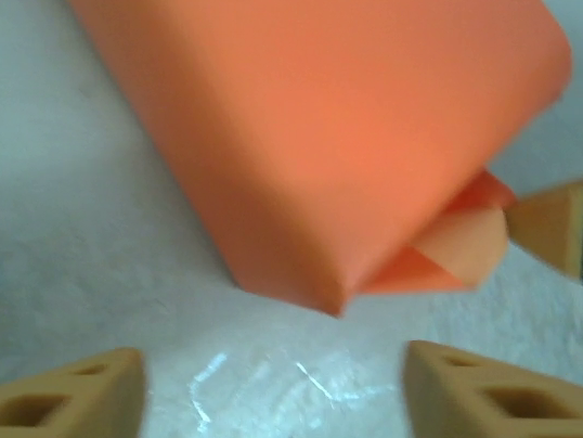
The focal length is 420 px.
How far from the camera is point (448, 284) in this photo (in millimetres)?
170

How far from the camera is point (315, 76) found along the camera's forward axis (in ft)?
0.410

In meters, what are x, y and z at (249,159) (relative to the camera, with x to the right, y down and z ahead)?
(-0.012, -0.017, 0.118)

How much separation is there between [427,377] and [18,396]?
0.074 m

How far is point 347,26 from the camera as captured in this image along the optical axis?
133 mm

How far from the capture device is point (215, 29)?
4.48 inches

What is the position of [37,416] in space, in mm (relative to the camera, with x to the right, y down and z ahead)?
(-44, 35, 72)

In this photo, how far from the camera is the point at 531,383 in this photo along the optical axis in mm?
74

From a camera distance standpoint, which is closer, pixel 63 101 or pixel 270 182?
pixel 270 182

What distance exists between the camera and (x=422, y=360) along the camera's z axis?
0.084 metres

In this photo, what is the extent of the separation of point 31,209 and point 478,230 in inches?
7.08

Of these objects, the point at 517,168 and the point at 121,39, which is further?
the point at 517,168

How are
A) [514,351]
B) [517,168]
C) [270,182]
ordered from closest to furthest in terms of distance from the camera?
1. [270,182]
2. [514,351]
3. [517,168]

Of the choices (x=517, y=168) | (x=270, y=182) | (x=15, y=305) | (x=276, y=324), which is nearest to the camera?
(x=270, y=182)

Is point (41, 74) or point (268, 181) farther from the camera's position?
point (41, 74)

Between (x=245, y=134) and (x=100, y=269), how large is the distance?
0.266 feet

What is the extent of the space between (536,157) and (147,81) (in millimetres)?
259

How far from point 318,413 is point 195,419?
0.054 m

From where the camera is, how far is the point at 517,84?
166mm

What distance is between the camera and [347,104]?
0.129m

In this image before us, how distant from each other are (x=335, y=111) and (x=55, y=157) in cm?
10.5

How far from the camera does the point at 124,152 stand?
0.164 m

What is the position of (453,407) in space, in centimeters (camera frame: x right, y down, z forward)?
(2.7, 3.1, 7.2)
